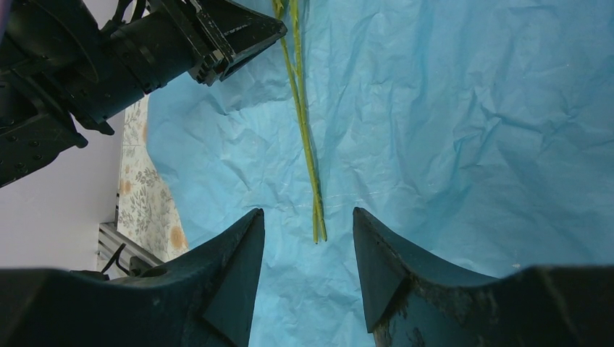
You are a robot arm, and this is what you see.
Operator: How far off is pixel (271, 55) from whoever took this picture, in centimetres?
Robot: 37.6
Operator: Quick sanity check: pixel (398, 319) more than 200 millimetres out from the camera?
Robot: no
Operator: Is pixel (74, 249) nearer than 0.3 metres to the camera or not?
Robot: no
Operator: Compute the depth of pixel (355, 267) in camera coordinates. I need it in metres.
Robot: 0.295
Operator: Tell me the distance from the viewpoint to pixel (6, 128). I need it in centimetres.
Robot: 22.3
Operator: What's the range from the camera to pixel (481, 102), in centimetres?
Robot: 22.3
